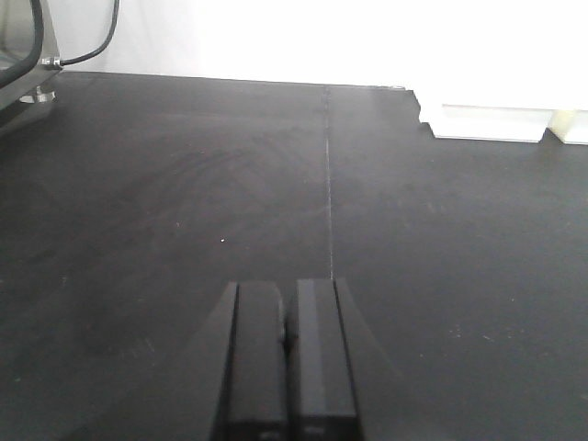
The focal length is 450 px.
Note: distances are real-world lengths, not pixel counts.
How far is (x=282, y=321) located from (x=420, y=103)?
23.71 inches

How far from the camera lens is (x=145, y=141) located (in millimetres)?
548

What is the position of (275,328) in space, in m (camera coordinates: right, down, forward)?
(-0.002, 0.026, 0.093)

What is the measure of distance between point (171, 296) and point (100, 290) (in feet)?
0.172

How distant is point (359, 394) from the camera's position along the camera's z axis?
7.2cm

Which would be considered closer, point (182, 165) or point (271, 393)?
point (271, 393)

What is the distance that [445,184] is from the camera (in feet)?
1.571

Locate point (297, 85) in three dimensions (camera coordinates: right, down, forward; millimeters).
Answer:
(21, -186, 734)

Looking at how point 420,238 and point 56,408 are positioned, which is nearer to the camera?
point 56,408

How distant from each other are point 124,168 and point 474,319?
370 mm

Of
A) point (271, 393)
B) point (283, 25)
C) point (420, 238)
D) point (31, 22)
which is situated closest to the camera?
point (271, 393)

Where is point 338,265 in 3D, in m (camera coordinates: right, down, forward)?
(0.044, 0.053, 0.363)

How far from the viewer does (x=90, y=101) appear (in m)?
0.652

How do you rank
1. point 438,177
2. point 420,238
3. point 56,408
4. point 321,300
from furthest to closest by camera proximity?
point 438,177 → point 420,238 → point 56,408 → point 321,300

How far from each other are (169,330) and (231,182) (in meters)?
0.200

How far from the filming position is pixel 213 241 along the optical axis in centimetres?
38.6

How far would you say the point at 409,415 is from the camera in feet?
0.219

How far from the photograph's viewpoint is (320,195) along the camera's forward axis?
0.454m

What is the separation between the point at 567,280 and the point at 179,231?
0.319 m

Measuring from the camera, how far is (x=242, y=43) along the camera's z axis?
745 mm

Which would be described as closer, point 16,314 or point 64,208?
point 16,314

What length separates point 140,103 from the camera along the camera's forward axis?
653 millimetres

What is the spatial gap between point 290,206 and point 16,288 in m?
0.233
